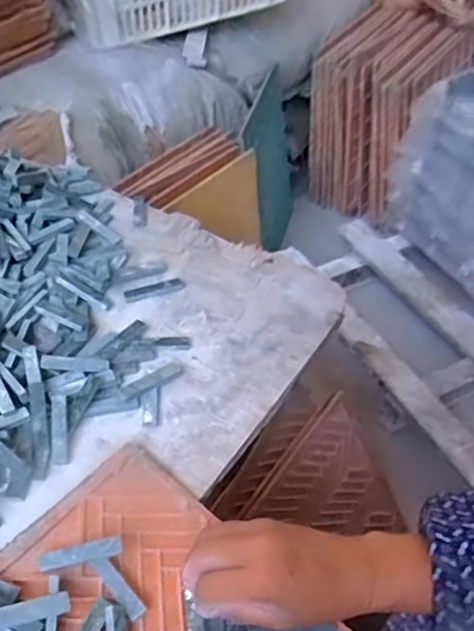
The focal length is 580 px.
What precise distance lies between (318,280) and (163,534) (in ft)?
1.05

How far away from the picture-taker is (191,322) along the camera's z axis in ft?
1.92

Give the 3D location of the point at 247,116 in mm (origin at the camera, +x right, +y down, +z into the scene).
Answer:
(3, -363, 1196)

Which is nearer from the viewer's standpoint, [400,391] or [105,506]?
[105,506]

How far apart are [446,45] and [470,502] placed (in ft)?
4.46

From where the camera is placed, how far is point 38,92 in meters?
0.99

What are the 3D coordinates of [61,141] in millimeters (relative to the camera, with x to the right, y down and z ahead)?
(-291, -271, 950)

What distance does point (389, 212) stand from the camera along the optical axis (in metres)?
1.36

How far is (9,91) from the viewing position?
3.236 ft

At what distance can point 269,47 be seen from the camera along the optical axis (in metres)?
1.30

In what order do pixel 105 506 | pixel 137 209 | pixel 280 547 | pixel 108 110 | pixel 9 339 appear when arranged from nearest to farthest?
pixel 280 547, pixel 105 506, pixel 9 339, pixel 137 209, pixel 108 110

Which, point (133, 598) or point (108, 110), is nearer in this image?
point (133, 598)

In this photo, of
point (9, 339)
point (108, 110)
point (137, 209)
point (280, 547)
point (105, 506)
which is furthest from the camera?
point (108, 110)

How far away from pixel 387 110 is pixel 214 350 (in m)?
0.94

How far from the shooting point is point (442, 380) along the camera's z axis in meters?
1.08

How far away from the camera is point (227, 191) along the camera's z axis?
1.08 metres

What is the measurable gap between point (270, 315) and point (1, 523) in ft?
1.06

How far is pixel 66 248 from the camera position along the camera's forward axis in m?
0.64

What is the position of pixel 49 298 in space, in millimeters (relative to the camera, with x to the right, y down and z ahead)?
(-195, -15, 576)

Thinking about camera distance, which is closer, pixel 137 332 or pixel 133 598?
pixel 133 598

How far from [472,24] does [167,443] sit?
4.948 ft

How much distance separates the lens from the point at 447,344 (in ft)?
3.80

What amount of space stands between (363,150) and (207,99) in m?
0.42
